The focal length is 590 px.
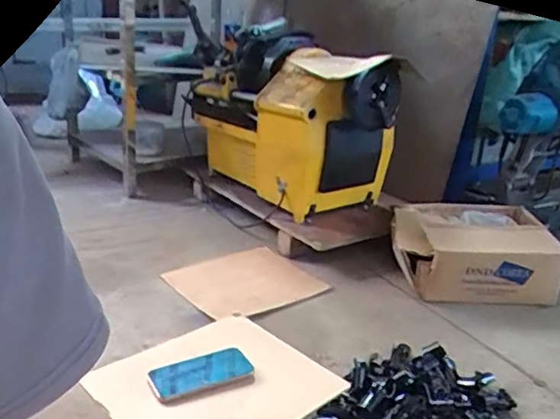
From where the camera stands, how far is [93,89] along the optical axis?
2.273 m

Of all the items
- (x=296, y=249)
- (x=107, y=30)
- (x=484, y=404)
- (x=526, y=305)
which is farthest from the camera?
(x=107, y=30)

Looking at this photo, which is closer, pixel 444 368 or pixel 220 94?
pixel 444 368

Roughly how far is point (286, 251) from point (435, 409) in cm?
68.0

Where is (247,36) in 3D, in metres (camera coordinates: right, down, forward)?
(-0.102, -0.542, 1.862)

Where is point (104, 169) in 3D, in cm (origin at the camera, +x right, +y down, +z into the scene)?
(-65.0, -14.8, 219.6)

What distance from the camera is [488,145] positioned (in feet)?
6.571

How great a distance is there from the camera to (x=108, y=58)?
225.9cm

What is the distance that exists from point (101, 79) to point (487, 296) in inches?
63.92

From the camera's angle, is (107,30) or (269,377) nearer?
(269,377)

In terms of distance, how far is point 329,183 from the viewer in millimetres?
1665

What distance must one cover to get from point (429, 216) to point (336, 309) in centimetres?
37.0

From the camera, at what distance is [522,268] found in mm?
1323

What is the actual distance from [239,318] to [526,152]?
1.144m

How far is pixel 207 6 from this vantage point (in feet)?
8.823

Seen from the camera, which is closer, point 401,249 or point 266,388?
point 266,388

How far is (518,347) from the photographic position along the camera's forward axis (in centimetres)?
118.5

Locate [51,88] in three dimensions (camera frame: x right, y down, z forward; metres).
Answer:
(-0.854, -0.452, 2.220)

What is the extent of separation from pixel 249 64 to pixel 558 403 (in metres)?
1.209

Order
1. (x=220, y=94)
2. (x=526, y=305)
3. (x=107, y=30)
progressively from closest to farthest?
(x=526, y=305) → (x=220, y=94) → (x=107, y=30)

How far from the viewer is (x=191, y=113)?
2005 mm

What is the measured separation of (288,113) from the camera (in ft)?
5.023

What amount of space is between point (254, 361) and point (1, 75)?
6.208ft
